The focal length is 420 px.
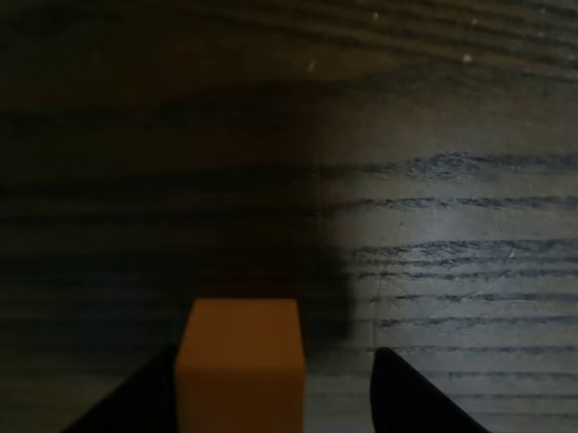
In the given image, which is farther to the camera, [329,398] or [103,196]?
[329,398]

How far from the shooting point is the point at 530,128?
0.095m

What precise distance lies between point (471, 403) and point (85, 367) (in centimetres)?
10.6

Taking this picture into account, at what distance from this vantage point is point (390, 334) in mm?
111

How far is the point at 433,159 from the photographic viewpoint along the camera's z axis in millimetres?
97

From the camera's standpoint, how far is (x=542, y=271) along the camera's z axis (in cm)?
10.7

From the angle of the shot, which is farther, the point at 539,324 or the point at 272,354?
the point at 539,324

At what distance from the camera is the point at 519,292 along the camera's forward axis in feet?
0.356

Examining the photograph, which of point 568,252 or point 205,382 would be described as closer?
point 205,382

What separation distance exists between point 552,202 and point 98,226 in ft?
0.352

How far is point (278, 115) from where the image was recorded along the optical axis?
0.092m

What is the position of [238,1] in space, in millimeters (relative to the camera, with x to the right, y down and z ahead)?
(-10, -43, 85)

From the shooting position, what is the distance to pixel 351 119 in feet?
0.305

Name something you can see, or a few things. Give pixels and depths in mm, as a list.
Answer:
- orange cube (243, 371): 78 mm

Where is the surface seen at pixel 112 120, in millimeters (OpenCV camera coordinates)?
(-38, -21, 91)

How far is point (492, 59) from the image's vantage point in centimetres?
9.0

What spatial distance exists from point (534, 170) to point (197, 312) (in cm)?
8.5

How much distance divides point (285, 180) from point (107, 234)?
44mm
